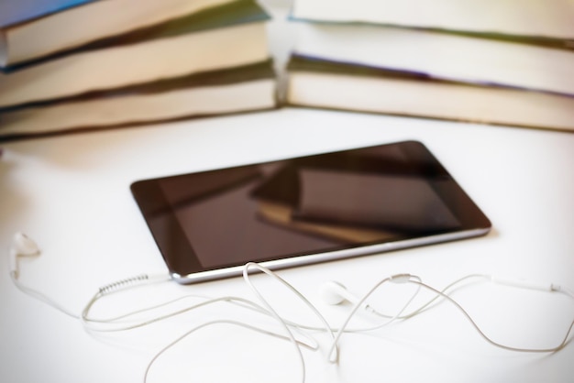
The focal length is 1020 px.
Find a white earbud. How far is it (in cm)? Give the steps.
Position in the image: (21, 251)
Endpoints: (11, 274), (27, 235)
Span in pixels = sqrt((27 - 11)^2 + (274 - 235)^2) = 42 px
True span: about 2.5 cm
Depth = focal length * true span / span in pixels = 1020 * 2.5 / 42 = 60.7 cm
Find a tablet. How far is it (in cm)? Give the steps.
Position in the image: (304, 210)
Endpoints: (148, 224), (467, 196)
Span in pixels = sqrt((467 - 148)^2 + (224 - 196)^2) = 320 px
True span: about 20.1 cm
Depth = focal length * true span / span in pixels = 1020 * 20.1 / 320 = 64.1 cm
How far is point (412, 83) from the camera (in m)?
0.734
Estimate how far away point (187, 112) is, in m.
0.735
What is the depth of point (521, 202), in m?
0.663
